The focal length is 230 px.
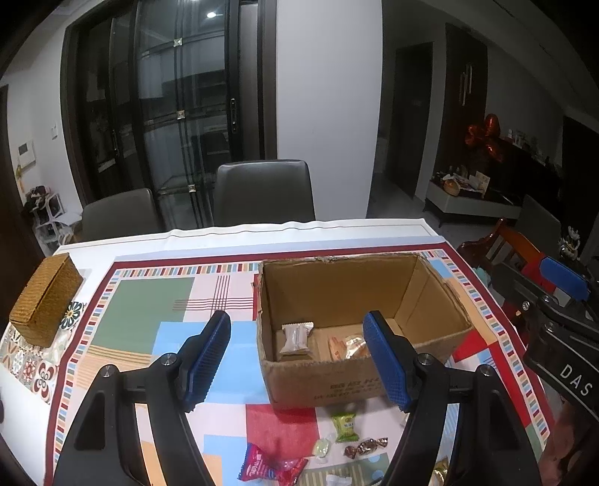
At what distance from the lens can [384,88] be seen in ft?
8.339

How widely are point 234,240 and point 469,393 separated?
590mm

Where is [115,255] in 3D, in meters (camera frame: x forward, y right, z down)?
(0.539, -0.547, 0.003)

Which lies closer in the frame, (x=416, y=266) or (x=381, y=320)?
(x=381, y=320)

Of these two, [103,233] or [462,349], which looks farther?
[103,233]

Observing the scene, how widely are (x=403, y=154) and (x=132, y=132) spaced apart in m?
3.104

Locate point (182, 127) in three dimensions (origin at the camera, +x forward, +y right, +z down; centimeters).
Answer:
(113.8, -70.6, -78.2)

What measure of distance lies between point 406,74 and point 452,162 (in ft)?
4.681

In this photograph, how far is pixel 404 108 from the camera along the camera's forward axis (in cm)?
242.8

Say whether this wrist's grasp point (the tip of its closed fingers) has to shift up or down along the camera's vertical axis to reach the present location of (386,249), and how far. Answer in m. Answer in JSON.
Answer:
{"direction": "up", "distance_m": 0.047}

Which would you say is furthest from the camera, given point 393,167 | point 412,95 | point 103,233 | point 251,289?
point 393,167

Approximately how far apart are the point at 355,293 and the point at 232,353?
21.5 centimetres

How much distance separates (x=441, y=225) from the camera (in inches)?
83.46

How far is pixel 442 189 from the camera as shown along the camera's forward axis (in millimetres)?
1947

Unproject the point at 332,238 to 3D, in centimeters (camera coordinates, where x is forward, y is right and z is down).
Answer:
(59.7, 9.3, -4.1)

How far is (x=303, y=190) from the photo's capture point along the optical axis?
85.7cm

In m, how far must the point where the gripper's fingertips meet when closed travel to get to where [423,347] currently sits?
0.145

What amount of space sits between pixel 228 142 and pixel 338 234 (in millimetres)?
1035

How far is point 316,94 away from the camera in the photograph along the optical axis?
3.338 ft

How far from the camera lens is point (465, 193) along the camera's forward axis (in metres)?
1.865

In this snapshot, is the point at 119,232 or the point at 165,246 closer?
the point at 165,246

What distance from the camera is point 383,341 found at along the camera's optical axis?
0.289ft

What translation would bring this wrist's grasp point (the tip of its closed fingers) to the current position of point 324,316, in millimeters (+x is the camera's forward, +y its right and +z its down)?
(227, 44, 64)

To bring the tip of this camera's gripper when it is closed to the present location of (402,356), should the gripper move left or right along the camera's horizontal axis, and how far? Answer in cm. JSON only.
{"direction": "right", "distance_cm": 4.2}

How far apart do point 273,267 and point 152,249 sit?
1.520 feet

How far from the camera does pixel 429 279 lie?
0.283m

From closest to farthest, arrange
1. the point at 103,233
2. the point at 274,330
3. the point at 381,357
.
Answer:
the point at 381,357
the point at 274,330
the point at 103,233
